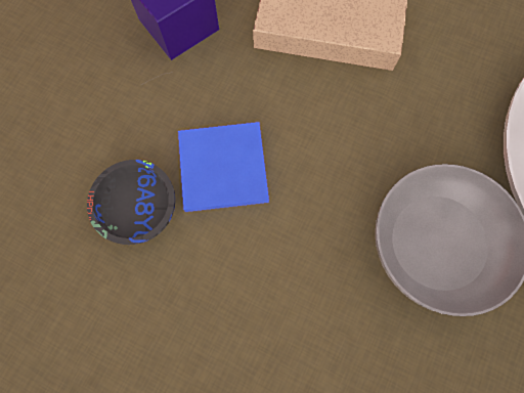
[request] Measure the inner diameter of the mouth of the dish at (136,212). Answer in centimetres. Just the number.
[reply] 5
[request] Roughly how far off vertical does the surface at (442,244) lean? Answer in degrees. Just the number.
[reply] 90
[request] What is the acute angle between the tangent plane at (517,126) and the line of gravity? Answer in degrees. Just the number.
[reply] 66
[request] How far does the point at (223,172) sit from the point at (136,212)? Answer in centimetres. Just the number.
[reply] 7
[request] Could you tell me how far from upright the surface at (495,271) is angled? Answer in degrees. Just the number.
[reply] 52
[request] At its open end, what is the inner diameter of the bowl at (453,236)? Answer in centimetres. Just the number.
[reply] 9
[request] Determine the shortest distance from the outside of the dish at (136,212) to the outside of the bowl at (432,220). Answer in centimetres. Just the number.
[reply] 13
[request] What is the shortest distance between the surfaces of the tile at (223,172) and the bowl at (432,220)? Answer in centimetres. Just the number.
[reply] 7
